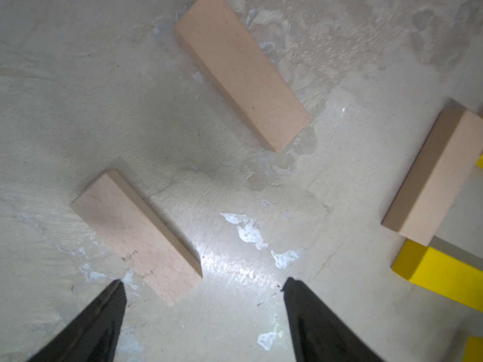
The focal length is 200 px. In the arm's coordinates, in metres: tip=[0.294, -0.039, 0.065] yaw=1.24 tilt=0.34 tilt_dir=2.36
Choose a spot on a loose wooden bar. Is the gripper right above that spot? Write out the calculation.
Loose wooden bar: at (135, 238)
Spot straight below the gripper: (201, 239)
Error right in the image ≈ -0.042 m
Error up in the image ≈ 0.010 m
Image right, in the arm's axes = (cos(yaw), sin(yaw)) = (cos(1.24), sin(1.24)) = (0.325, 0.946)
Image up, in the arm's axes = (-sin(yaw), cos(yaw)) = (-0.946, 0.325)
Move = error right × image right + error up × image up = -0.042 × (0.325, 0.946) + 0.010 × (-0.946, 0.325) = (-0.023, -0.036) m
Goal = tip + move = (0.294, -0.039) + (-0.023, -0.036) = (0.271, -0.075) m
Length of the move = √((-0.023)² + (-0.036)²) = 0.043 m
Lined up (within 0.02 m)? 0.043 ≥ 0.02, so no
